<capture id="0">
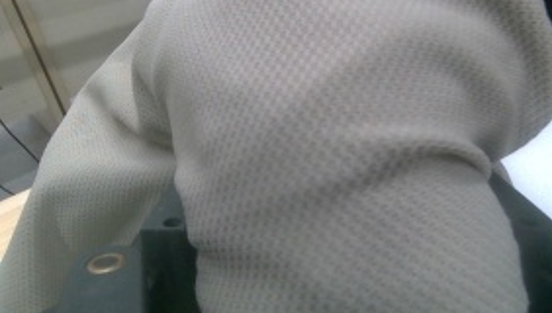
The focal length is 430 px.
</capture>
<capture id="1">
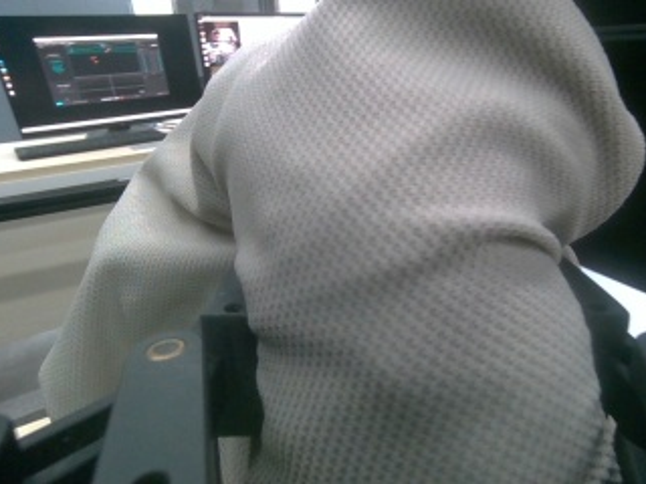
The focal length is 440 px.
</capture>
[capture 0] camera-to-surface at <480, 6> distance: 7 centimeters.
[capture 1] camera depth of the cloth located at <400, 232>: 6 centimeters.
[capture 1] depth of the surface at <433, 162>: 7 centimeters.
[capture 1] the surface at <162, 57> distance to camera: 147 centimeters.
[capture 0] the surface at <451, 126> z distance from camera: 7 centimeters.
